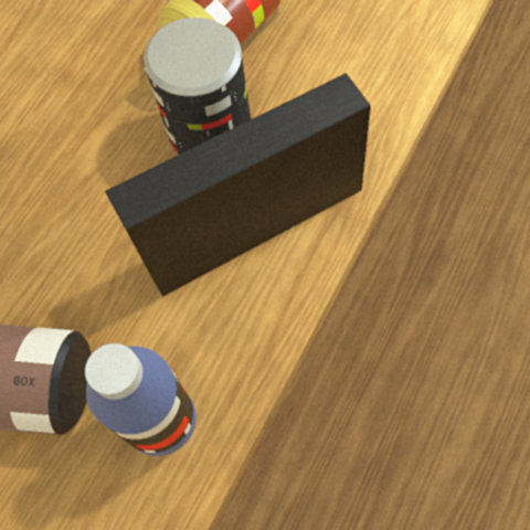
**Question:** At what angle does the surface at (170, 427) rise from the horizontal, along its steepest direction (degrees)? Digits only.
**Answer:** 90

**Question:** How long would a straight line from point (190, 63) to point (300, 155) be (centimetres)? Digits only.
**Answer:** 11

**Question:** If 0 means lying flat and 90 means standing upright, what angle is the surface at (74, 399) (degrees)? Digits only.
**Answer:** 90

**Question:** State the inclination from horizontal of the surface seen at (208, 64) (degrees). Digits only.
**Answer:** 0

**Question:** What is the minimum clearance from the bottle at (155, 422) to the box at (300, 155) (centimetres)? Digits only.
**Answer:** 7

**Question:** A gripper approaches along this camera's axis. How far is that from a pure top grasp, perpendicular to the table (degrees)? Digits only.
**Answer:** 24

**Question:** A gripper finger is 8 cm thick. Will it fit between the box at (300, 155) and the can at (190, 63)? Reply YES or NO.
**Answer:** NO

